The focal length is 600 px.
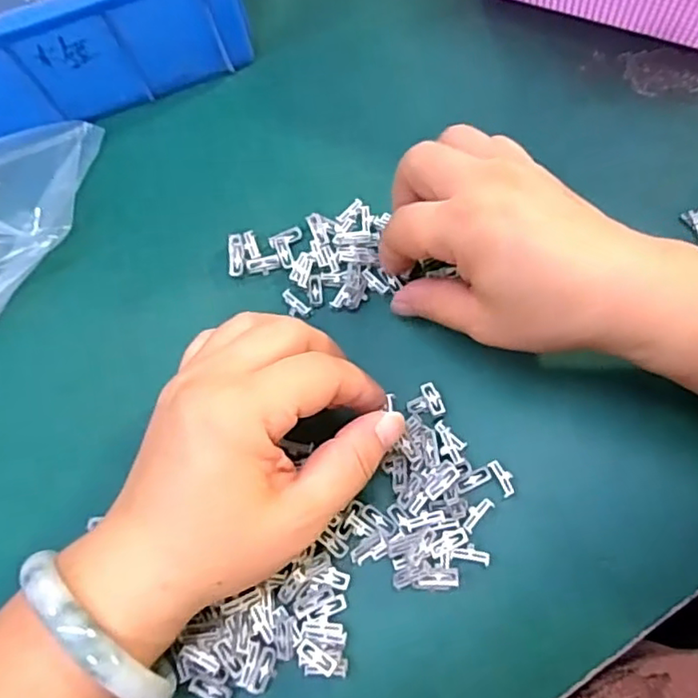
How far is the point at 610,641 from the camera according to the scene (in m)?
0.23

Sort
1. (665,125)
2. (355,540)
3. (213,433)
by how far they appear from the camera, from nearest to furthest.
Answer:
(213,433) → (355,540) → (665,125)

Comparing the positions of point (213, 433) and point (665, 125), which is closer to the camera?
point (213, 433)

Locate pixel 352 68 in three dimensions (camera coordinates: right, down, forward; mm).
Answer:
(6, -161, 347)

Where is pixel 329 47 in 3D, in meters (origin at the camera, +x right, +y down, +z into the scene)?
(-0.008, -0.177, 0.356)

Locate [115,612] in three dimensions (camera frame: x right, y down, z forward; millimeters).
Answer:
(-71, 83, 202)

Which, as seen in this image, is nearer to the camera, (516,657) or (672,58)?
(516,657)

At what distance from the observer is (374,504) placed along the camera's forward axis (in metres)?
0.26

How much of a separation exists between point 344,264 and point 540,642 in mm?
191

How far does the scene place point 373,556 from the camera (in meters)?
0.25

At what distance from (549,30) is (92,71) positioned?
25.6 cm

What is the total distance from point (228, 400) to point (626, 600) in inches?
7.05

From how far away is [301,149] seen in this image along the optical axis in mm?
337

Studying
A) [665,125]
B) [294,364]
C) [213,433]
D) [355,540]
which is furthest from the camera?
[665,125]

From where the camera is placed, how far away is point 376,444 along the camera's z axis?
0.23 metres

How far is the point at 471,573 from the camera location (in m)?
0.25

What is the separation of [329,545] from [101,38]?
0.887ft

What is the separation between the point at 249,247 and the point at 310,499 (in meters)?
0.15

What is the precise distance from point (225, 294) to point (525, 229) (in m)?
0.16

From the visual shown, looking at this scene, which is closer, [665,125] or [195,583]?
[195,583]

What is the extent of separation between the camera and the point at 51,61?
0.32 m

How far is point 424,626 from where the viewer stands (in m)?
0.24

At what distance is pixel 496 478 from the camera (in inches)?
10.04
